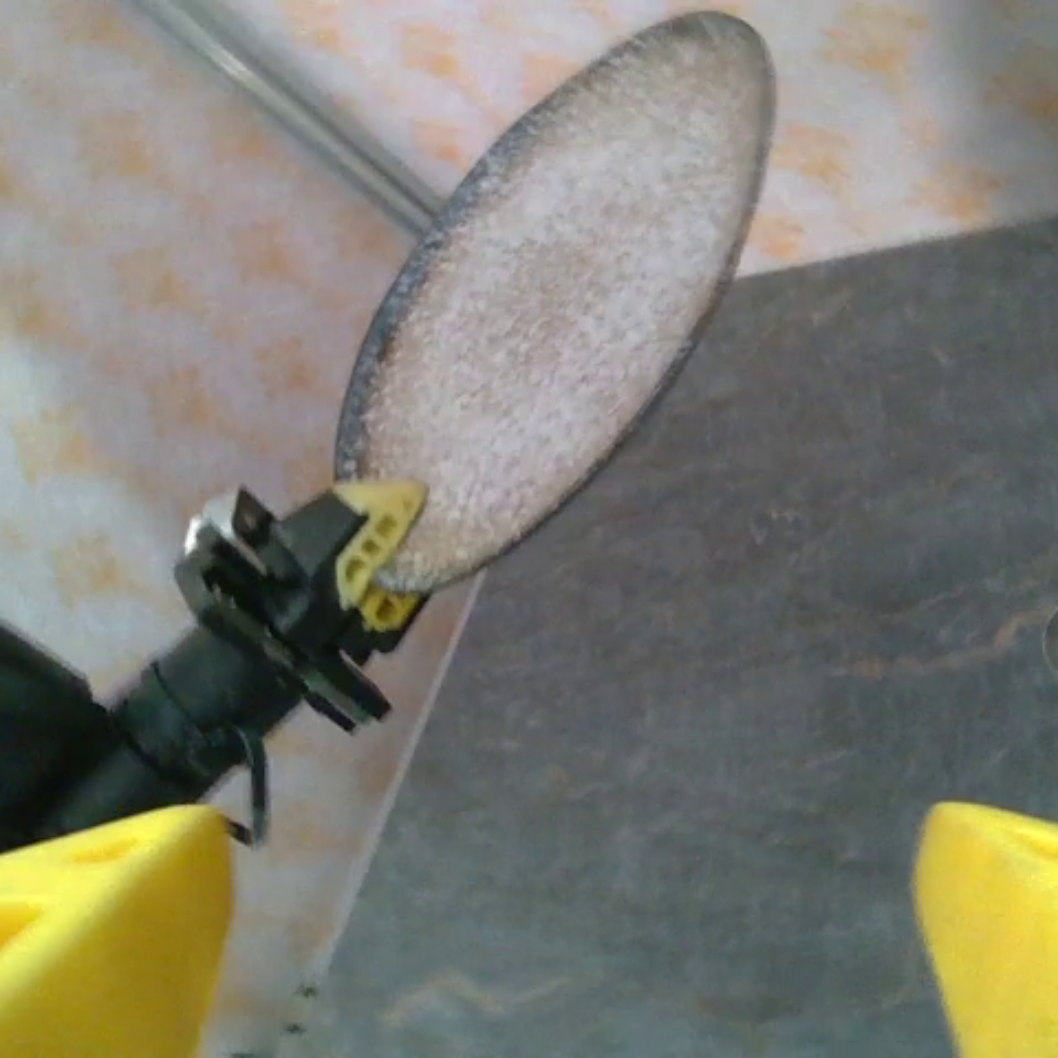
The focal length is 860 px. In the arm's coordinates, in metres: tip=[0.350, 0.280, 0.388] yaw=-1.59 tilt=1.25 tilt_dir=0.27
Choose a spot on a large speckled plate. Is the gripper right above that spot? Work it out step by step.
Large speckled plate: at (556, 296)
Spot straight below the gripper: right of the picture
Gap right in the picture ≈ -0.090 m
Gap up in the picture ≈ 0.275 m
Picture right, in the arm's axes = (cos(yaw), sin(yaw)) = (cos(-1.59), sin(-1.59)) = (-0.019, -1.000)
Picture up, in the arm's axes = (-sin(yaw), cos(yaw)) = (1.000, -0.019)
Move = gap right × picture right + gap up × picture up = -0.090 × (-0.019, -1.000) + 0.275 × (1.000, -0.019) = (0.277, 0.085) m
Target = tip + move = (0.350, 0.280) + (0.277, 0.085) = (0.627, 0.365) m
Distance to move = √(0.277² + 0.085²) = 0.290 m
Lined up (within 0.02 m)? 0.290 ≥ 0.02, so no
